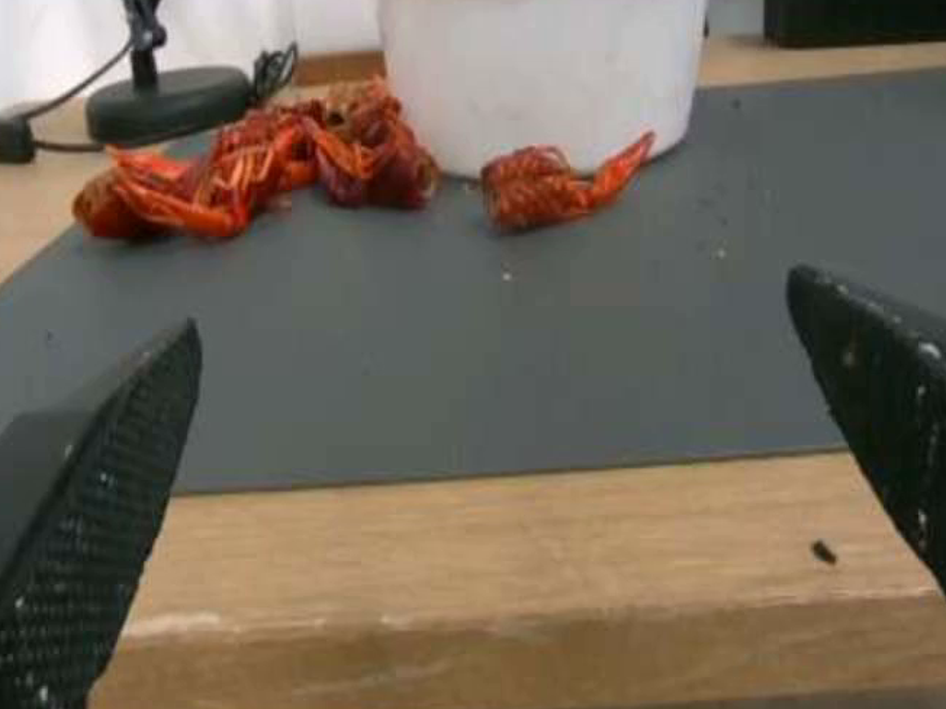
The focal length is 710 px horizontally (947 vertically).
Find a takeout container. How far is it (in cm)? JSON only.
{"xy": [563, 42], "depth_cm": 35.8}
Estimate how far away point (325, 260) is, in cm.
32.9
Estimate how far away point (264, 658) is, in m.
0.160
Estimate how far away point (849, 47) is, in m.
0.649
